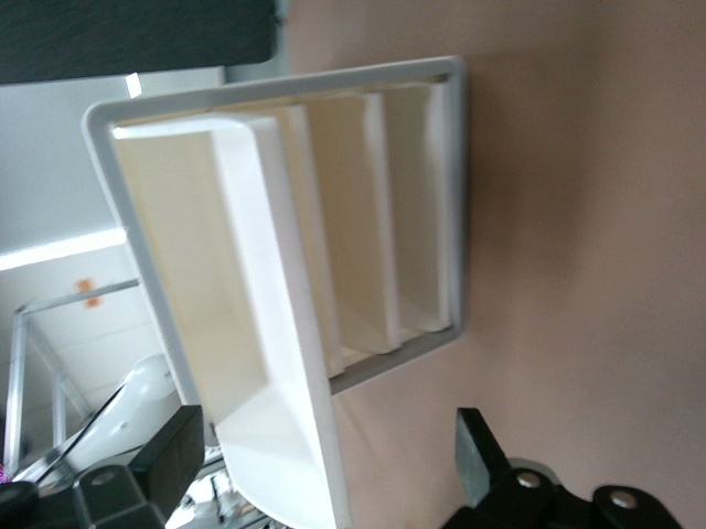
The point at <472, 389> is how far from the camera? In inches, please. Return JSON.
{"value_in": 19.3}
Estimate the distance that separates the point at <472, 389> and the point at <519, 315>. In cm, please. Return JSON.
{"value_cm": 14.0}
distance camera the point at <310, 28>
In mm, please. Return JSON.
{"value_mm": 615}
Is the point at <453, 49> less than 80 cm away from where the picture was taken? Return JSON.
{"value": true}
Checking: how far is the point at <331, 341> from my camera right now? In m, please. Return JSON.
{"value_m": 0.399}
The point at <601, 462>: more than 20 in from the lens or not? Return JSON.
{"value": false}
